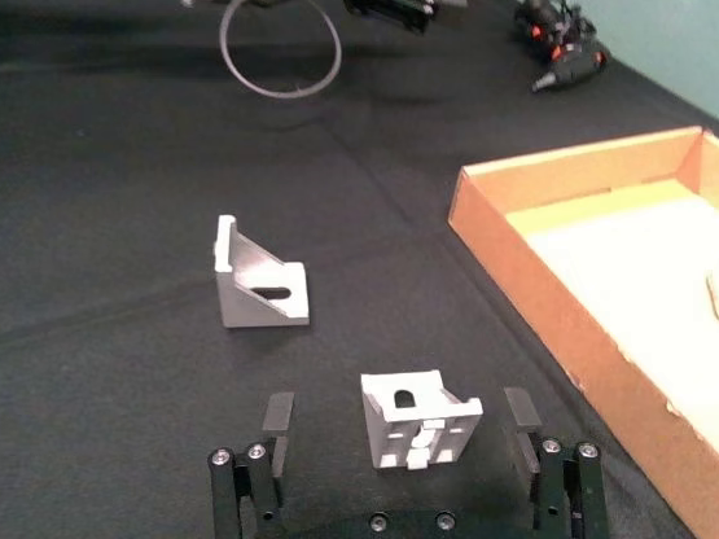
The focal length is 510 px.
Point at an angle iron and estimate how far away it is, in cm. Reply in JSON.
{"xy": [416, 415], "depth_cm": 17.0}
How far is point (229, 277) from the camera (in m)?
0.212
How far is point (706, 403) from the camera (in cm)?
23.5
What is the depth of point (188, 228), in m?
0.284
